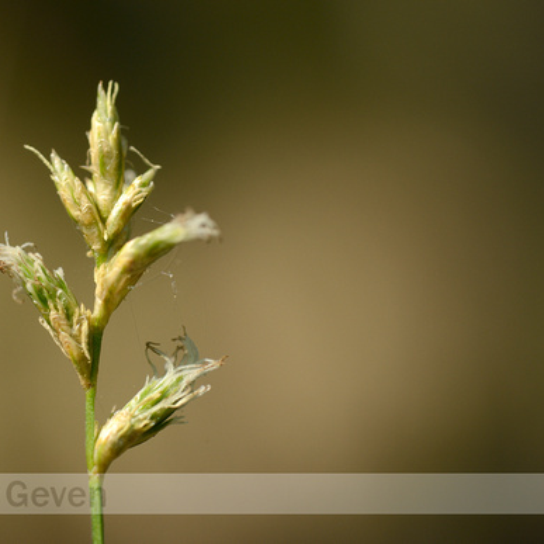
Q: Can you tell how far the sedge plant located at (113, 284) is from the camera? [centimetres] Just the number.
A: 5.1
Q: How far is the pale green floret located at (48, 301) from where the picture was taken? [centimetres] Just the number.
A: 5.2
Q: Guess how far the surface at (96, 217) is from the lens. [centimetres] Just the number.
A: 5.2
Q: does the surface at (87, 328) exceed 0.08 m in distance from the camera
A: No.
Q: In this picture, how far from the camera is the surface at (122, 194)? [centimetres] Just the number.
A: 5.2
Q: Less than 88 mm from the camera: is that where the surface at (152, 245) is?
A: Yes.
